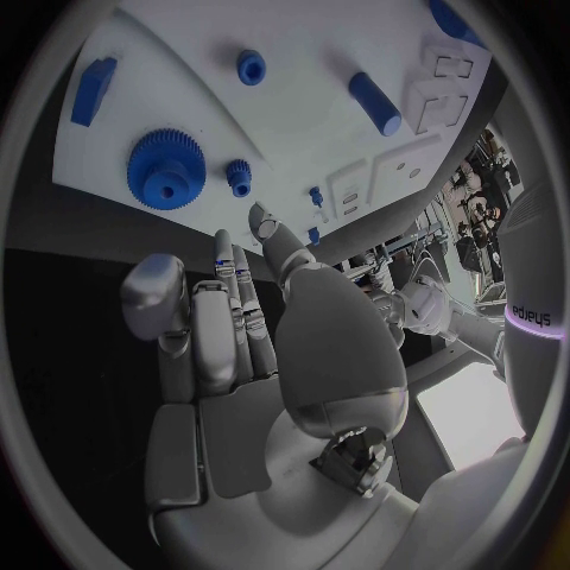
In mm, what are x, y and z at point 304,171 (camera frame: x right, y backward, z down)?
(26, -154, -97)

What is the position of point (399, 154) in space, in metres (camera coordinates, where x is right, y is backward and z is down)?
(0.147, -0.140, -0.128)

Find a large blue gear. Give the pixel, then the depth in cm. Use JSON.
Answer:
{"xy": [165, 170], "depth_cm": 7.6}

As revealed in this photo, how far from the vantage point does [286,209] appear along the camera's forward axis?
0.210 meters

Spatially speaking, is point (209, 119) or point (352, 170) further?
point (352, 170)

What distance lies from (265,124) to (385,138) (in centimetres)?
13.4

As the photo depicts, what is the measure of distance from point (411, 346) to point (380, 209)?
3107mm

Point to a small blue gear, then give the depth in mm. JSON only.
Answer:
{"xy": [238, 177], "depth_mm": 115}

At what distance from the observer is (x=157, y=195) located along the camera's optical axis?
87 mm

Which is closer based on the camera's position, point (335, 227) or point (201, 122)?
point (201, 122)

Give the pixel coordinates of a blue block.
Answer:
[94,89]

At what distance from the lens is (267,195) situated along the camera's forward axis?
0.172 m

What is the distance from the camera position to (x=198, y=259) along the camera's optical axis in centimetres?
25.9

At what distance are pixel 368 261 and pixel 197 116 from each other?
1.850 m

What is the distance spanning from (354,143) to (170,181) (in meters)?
0.167

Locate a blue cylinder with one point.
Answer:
[375, 103]

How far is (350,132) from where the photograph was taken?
0.376 feet

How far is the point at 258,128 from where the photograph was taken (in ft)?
0.308

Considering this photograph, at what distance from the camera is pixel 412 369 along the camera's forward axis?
6.946 ft

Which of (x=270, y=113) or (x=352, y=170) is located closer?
(x=270, y=113)

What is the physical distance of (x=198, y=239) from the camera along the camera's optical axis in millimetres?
210
